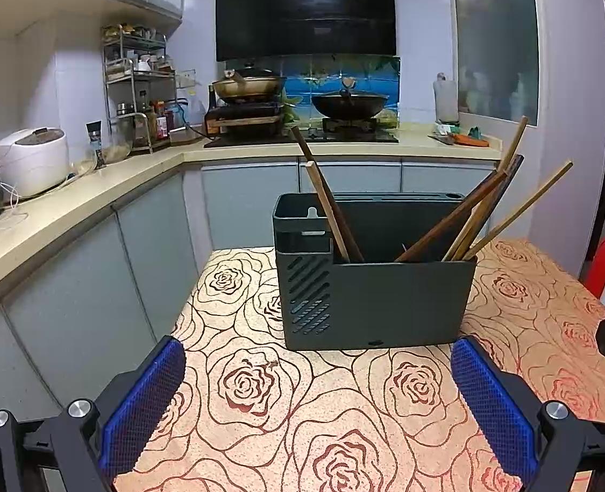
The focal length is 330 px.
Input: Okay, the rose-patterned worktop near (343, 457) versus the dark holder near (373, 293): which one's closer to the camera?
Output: The rose-patterned worktop
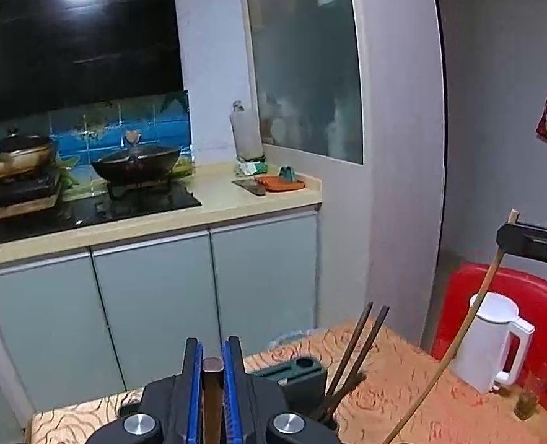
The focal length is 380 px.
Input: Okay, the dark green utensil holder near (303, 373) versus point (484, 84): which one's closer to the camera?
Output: The dark green utensil holder near (303, 373)
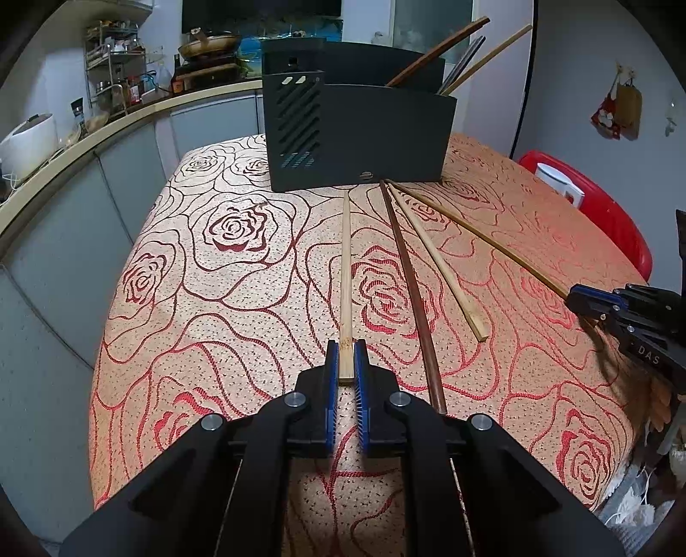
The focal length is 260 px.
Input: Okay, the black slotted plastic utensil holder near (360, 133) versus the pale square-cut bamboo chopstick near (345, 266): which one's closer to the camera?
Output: The pale square-cut bamboo chopstick
